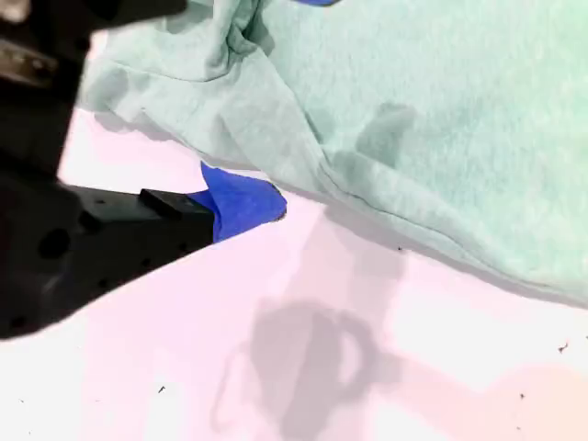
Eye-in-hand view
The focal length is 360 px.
Looking through the camera, point x=333, y=295 is about 0.148m away.
The z-distance from the camera to point x=362, y=410 is 0.134m.
The distance between the camera and point x=310, y=324 comes out to 0.150m.
In the real scene, point x=201, y=397 and point x=310, y=324 are separated by 0.069m, point to point.
The actual distance between point x=362, y=293 and point x=265, y=397 is close to 0.062m.
The z-distance from the camera to point x=265, y=397 is 0.154m.
Along the camera's viewing axis, point x=201, y=397 is 0.172m out.
The depth of point x=161, y=332 is 0.193m.
